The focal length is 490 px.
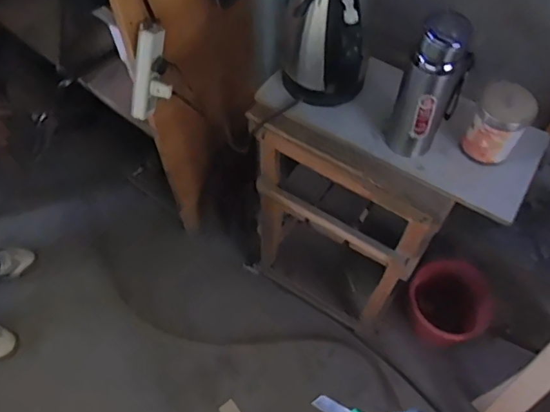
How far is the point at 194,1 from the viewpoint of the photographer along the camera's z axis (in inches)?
39.82

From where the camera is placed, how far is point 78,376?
1.359m

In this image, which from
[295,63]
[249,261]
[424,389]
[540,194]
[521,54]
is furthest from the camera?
[249,261]

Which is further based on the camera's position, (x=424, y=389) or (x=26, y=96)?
(x=26, y=96)

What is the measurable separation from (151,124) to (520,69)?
0.814m

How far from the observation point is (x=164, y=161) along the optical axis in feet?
4.089

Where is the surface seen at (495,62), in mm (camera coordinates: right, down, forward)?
(470, -307, 1023)

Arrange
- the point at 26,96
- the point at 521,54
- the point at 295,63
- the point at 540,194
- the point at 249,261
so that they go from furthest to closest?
the point at 26,96 > the point at 249,261 > the point at 540,194 > the point at 521,54 > the point at 295,63

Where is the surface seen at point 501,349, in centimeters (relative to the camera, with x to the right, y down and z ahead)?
(64.4, 40.8, 136.2)

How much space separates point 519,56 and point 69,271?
132.1cm

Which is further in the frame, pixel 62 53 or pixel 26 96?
pixel 26 96

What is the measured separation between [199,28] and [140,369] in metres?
0.875

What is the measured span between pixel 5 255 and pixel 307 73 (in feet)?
3.617

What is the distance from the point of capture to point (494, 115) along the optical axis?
2.407 feet

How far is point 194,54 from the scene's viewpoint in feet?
3.514

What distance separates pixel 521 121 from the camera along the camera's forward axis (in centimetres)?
73.4

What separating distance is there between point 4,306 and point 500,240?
1384 millimetres

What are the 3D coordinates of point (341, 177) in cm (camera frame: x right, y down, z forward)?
(11.7, -4.9, 85.2)

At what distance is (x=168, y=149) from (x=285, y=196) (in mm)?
358

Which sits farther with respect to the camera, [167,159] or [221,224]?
[221,224]

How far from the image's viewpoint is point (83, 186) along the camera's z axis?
1557 mm

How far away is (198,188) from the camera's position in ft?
4.351

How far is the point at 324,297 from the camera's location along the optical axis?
1385 millimetres
